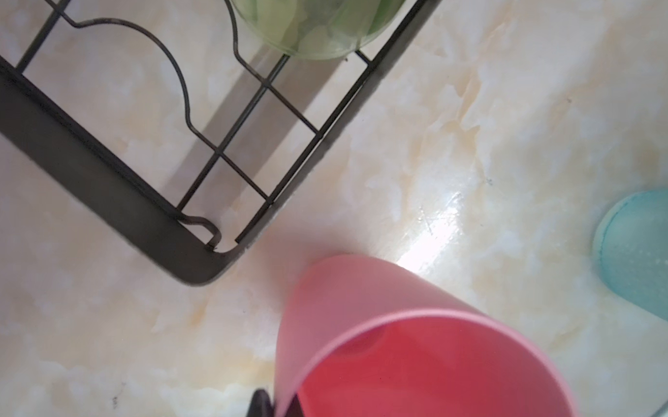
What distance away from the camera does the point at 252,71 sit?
0.163 m

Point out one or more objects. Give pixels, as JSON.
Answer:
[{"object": "pink cup", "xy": [423, 386]}]

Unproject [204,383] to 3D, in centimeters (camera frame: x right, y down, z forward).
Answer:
(-7.5, 9.5, 17.3)

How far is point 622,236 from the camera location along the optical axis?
194 mm

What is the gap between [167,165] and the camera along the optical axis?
159 millimetres

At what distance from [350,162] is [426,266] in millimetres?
69

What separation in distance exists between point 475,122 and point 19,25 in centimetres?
23.8

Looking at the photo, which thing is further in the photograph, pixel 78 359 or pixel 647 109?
pixel 647 109

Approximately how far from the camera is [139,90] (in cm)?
15.3

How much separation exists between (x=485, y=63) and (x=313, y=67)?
0.088 metres

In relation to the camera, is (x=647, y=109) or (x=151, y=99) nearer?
(x=151, y=99)

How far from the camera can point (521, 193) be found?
19.7 cm

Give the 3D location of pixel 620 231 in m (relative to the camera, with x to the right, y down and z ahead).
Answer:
(0.141, 0.012, 0.195)

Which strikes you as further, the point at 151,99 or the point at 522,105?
the point at 522,105

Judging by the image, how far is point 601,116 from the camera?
20.1cm

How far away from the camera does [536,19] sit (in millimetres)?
191

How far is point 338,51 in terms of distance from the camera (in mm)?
142

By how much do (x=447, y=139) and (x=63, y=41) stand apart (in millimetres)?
202
